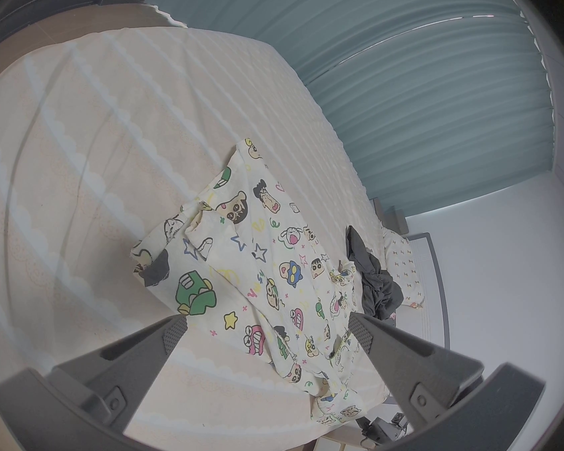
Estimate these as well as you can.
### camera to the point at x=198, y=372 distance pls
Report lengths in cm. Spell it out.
Thirteen centimetres.

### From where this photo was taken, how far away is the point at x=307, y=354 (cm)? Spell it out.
Twenty-six centimetres.

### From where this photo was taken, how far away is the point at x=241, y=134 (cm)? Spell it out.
Thirty centimetres.

